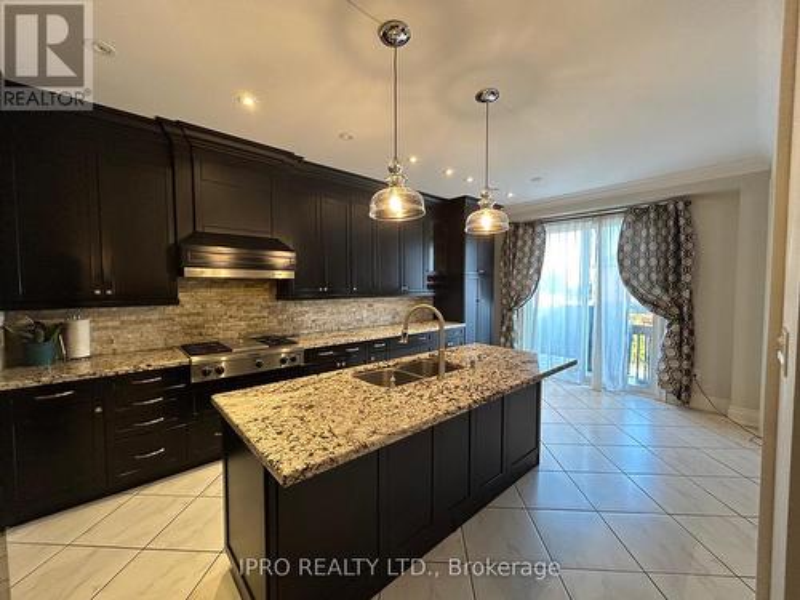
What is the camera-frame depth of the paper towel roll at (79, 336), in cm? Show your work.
Edge pixels: (77, 317), (78, 359)
Physical size parallel to the image plane ~ 30.1 cm
Size in the image = sqrt((78 - 77)**2 + (359 - 317)**2) = 42 px
Focal length ~ 330 px
Distance from the camera = focal length * physical size / size in the image = 330 * 30.1 / 42 = 236.5 cm
